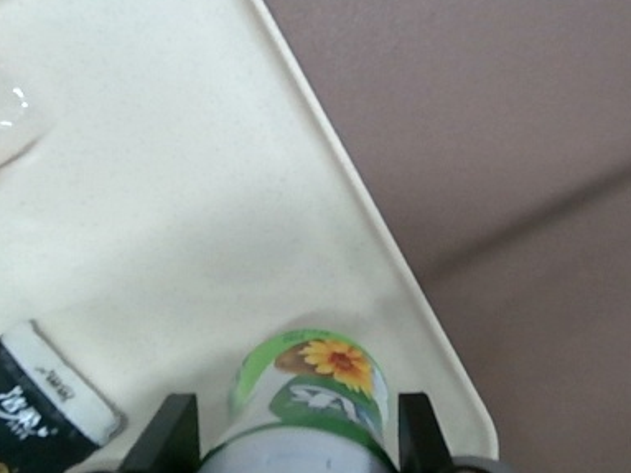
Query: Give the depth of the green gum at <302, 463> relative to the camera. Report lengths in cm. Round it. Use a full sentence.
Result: The green gum at <302, 463> appears at a camera distance of 13 cm.
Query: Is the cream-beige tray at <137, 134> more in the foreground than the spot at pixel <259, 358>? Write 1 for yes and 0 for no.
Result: 0
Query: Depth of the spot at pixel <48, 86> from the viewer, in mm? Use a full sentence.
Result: The camera is separated from the spot at pixel <48, 86> by 235 mm.
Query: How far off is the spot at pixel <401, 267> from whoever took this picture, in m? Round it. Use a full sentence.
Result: The spot at pixel <401, 267> lies at roughly 0.24 m from the camera.
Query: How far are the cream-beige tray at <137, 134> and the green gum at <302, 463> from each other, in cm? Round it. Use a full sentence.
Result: The real-world distance between the cream-beige tray at <137, 134> and the green gum at <302, 463> is approximately 15 cm.
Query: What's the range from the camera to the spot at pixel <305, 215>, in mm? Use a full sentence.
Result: Seen from the camera, the spot at pixel <305, 215> lies at a depth of 244 mm.
